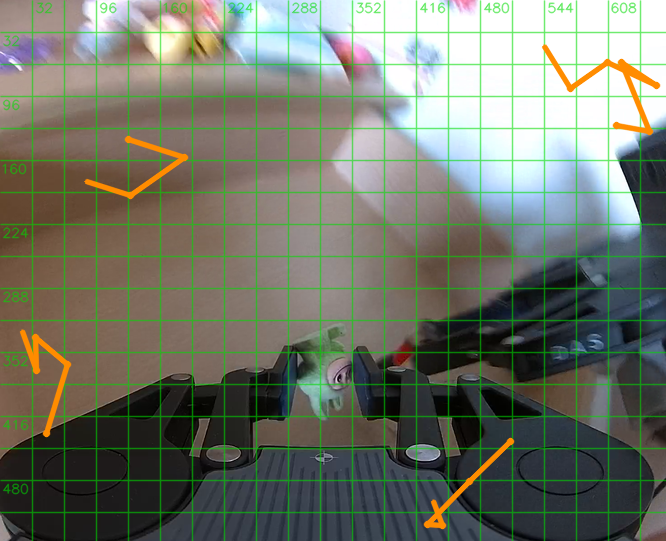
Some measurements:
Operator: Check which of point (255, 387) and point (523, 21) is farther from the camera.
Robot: point (523, 21)
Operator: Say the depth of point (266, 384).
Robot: 10.2 cm
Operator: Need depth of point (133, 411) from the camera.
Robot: 7.1 cm
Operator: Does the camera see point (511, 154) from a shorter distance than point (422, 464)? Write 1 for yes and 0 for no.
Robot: 0
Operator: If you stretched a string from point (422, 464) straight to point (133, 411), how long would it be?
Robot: 7.0 cm
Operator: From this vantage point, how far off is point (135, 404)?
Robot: 7.3 cm
